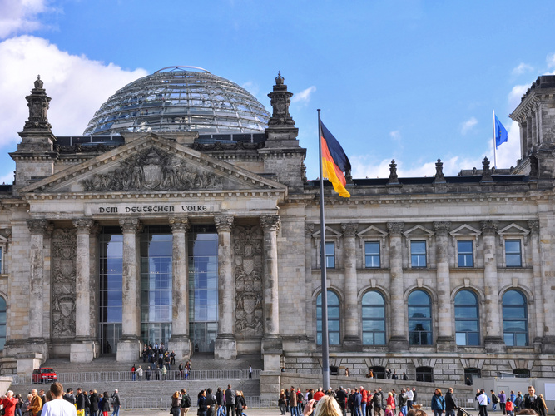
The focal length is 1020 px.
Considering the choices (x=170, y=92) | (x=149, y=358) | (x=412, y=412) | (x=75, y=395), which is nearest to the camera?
(x=412, y=412)

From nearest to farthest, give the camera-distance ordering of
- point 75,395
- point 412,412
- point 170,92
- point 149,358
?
1. point 412,412
2. point 75,395
3. point 149,358
4. point 170,92

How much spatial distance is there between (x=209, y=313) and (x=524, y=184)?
20443 millimetres

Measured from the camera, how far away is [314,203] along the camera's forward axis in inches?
2456

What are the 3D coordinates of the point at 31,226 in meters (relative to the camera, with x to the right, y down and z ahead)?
(-14.31, 1.09, 58.31)

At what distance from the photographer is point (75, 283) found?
60.2 meters

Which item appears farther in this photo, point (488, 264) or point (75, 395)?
point (488, 264)

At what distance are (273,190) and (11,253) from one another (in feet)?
54.2

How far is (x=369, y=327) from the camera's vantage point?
206ft

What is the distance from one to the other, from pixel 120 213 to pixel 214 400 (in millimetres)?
19576

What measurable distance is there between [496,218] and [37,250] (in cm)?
2744

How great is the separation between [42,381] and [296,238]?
1783 cm

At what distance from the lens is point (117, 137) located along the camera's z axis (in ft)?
216

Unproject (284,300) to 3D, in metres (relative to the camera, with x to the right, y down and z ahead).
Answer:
(0.38, 5.52, 61.07)

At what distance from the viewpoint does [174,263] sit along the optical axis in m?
58.6

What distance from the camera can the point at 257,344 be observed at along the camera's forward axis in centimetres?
6049

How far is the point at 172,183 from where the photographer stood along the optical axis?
58.9 m

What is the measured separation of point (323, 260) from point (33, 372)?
20.8 m

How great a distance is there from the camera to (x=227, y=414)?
142ft

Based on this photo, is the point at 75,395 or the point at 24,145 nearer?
the point at 75,395

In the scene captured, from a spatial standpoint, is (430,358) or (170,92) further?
(170,92)

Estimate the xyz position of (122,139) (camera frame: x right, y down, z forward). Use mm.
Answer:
(-9879, -4402, 64680)

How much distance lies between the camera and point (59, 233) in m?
61.0
